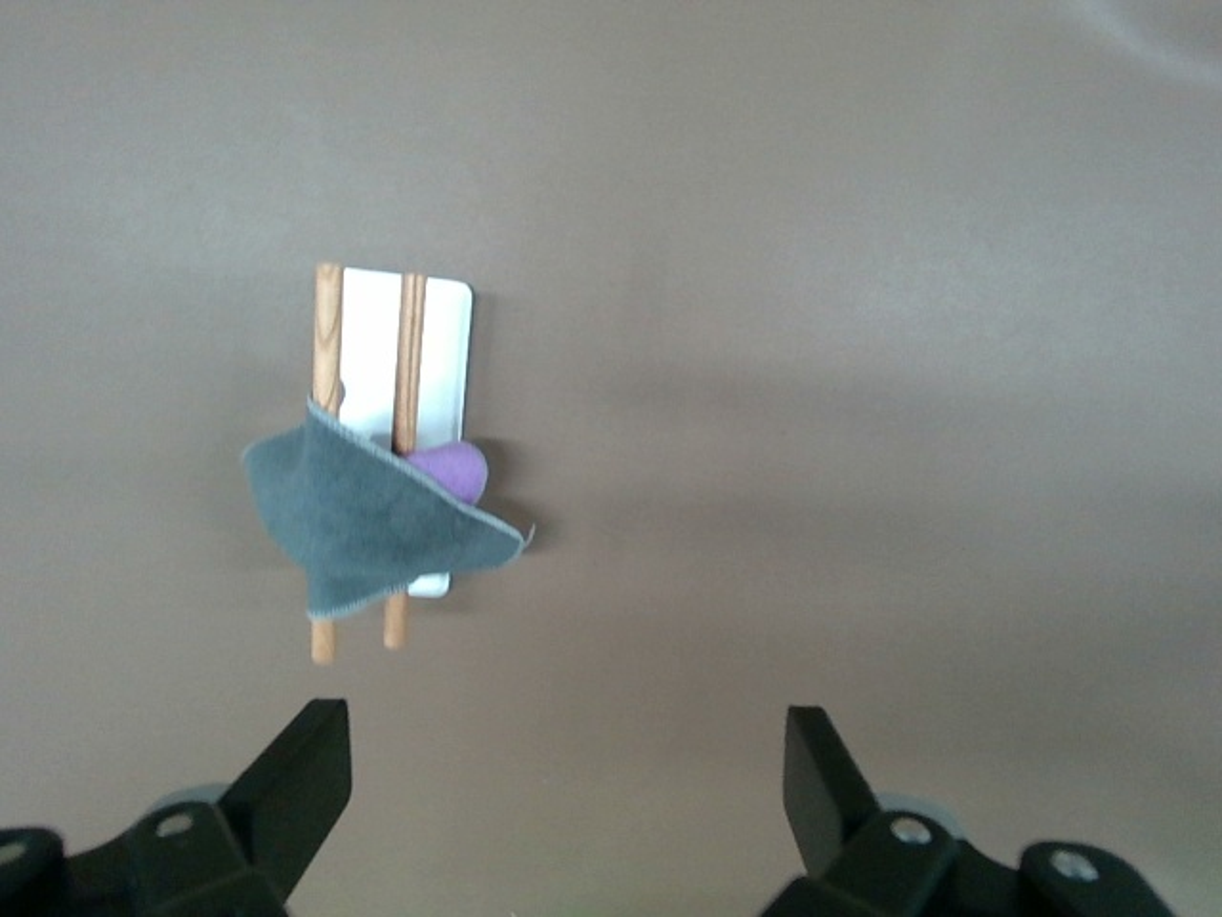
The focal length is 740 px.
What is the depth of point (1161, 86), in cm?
56.2
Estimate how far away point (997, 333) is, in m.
0.589
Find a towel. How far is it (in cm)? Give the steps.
Location: (346, 507)
Opposite edges: (311, 616), (407, 463)
Apparent span = √((407 - 311)² + (616 - 463)²) = 181 px
True span ≈ 11.3 cm
Depth = focal length · true span / apparent span = 740 · 11.3 / 181 = 46.2 cm
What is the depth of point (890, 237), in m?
0.566
